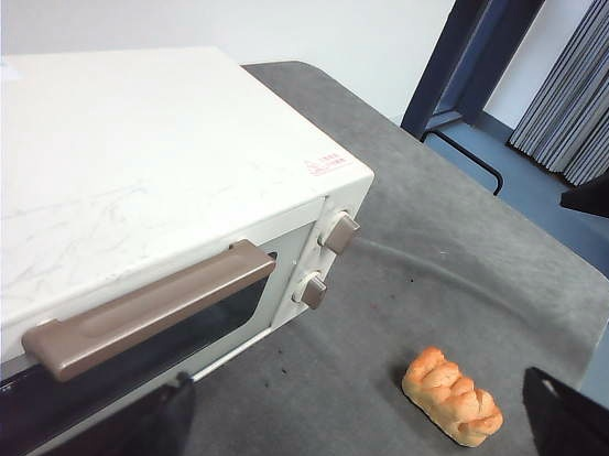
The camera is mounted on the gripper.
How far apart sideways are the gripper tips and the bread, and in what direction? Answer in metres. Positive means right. +0.099
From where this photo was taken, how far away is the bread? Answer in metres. 0.485
